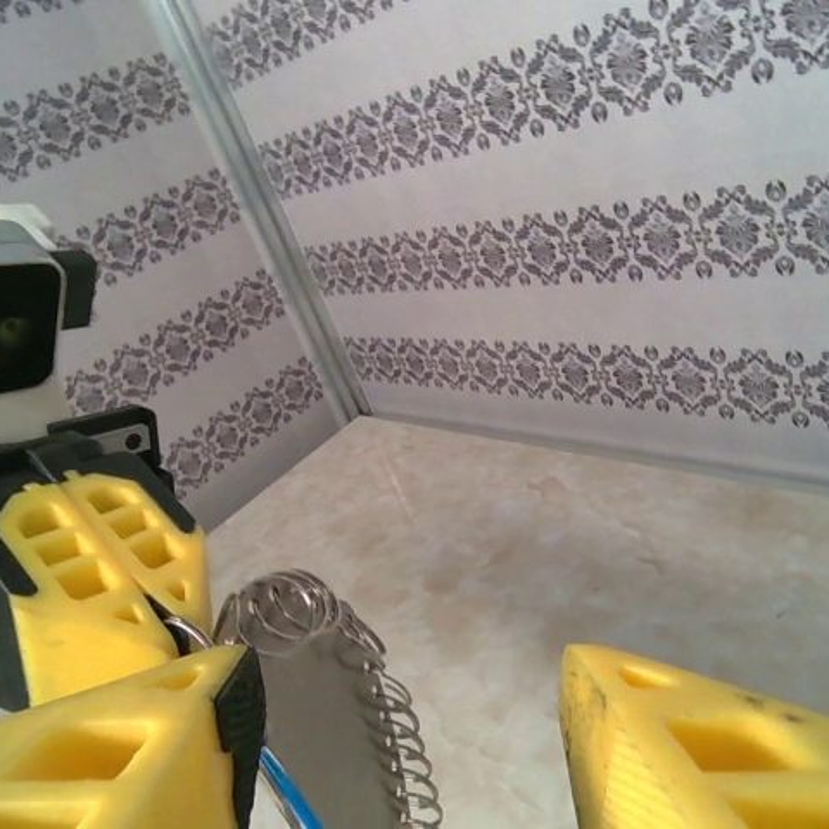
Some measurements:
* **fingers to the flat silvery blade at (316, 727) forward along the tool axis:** 0.063 meters
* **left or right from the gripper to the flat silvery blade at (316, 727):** left
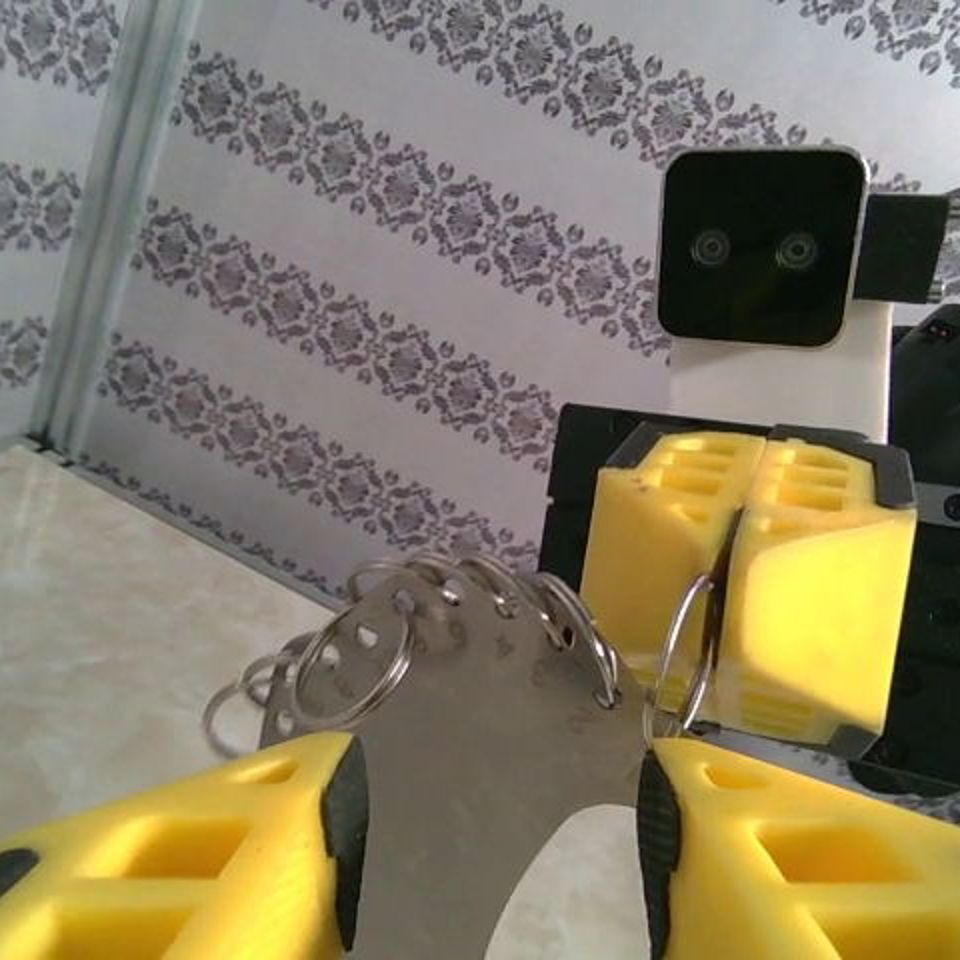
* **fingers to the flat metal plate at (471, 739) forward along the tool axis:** 0.029 meters
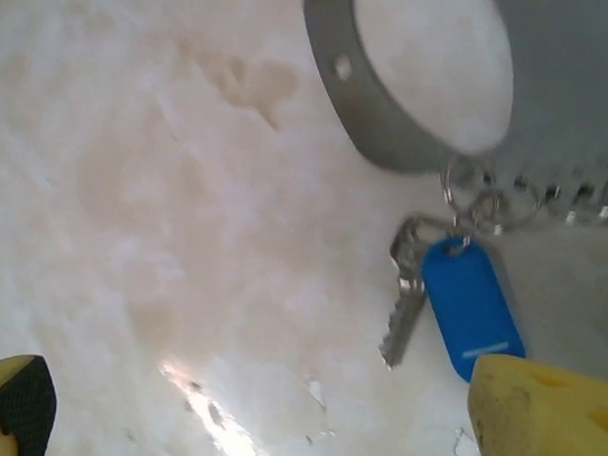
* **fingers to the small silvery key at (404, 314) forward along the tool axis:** 0.070 meters
